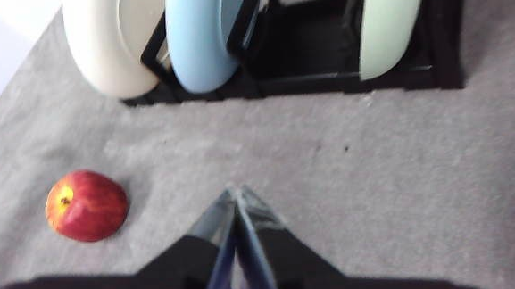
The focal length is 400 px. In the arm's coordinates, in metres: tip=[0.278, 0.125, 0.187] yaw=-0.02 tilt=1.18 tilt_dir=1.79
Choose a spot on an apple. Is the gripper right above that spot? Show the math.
Apple: at (87, 205)
Spot straight below the gripper: below the picture
Error right in the picture ≈ -0.237 m
Error up in the picture ≈ 0.132 m
Picture right, in the arm's axes = (cos(yaw), sin(yaw)) = (cos(-0.02), sin(-0.02)) = (1.000, -0.020)
Picture up, in the arm's axes = (-sin(yaw), cos(yaw)) = (0.020, 1.000)
Move = error right × picture right + error up × picture up = -0.237 × (1.000, -0.020) + 0.132 × (0.020, 1.000) = (-0.234, 0.137) m
New position = tip + move = (0.278, 0.125) + (-0.234, 0.137) = (0.044, 0.262) m
Length of the move = √((-0.234)² + 0.137²) = 0.271 m
Lined up (within 0.02 m)? 0.271 ≥ 0.02, so no
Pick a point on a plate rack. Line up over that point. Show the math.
Plate rack: at (319, 41)
Spot straight below the gripper: below the picture
Error right in the picture ≈ 0.010 m
Error up in the picture ≈ 0.264 m
Picture right, in the arm's axes = (cos(yaw), sin(yaw)) = (cos(-0.02), sin(-0.02)) = (1.000, -0.020)
Picture up, in the arm's axes = (-sin(yaw), cos(yaw)) = (0.020, 1.000)
Move = error right × picture right + error up × picture up = 0.010 × (1.000, -0.020) + 0.264 × (0.020, 1.000) = (0.015, 0.264) m
New position = tip + move = (0.278, 0.125) + (0.015, 0.264) = (0.293, 0.389) m
Length of the move = √(0.015² + 0.264²) = 0.264 m
Lined up before the move (within 0.02 m)? 0.264 ≥ 0.02, so no
